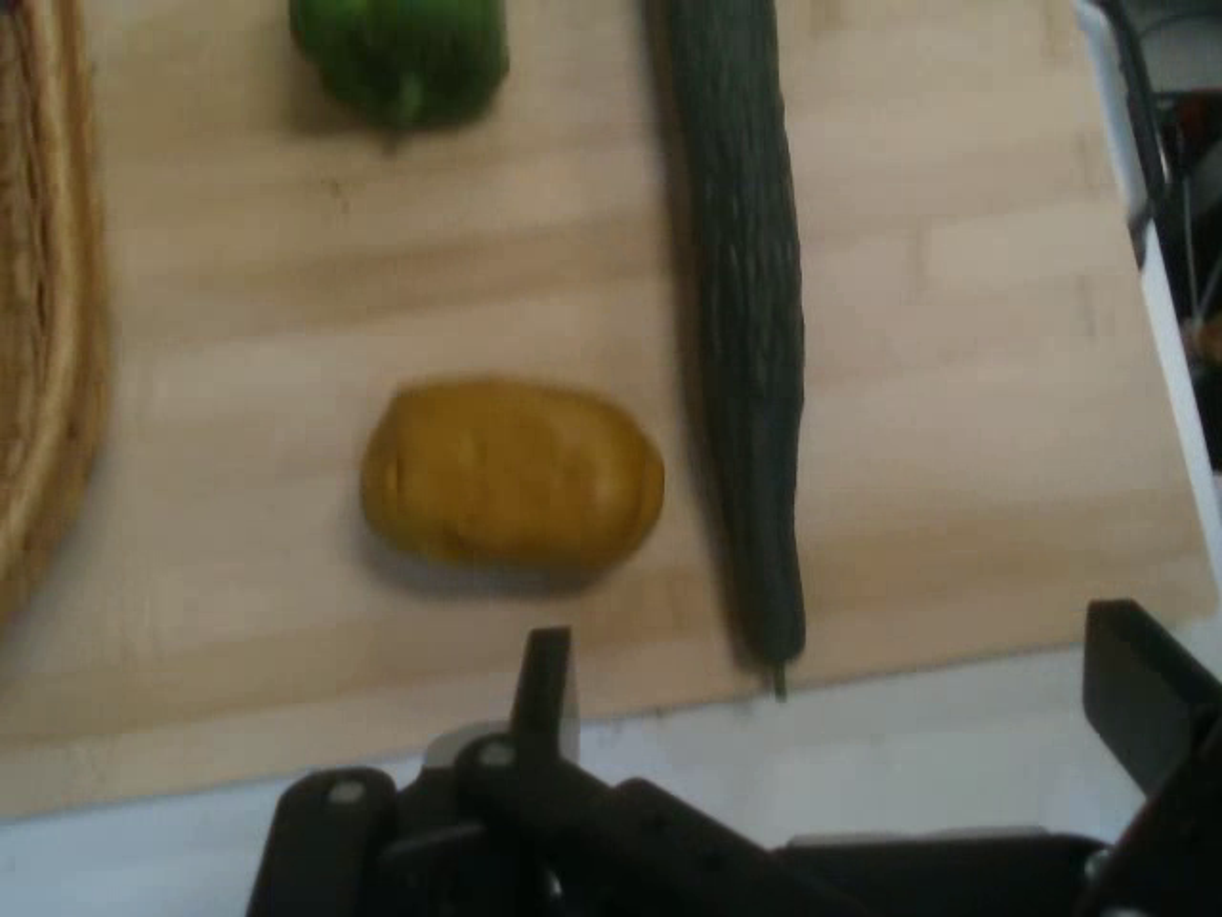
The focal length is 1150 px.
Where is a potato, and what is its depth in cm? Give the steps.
Position in the image: (512, 476)
Endpoints: (363, 459), (663, 490)
Size in pixels = √((663 − 363)² + (490 − 459)²) = 302 px
Real size ≈ 9.2 cm
Distance = focal length × real size ÷ size in pixels = 1150 × 9.2 ÷ 302 = 35.0 cm
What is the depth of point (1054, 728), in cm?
37.0
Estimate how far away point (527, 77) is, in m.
0.402
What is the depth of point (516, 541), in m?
0.343
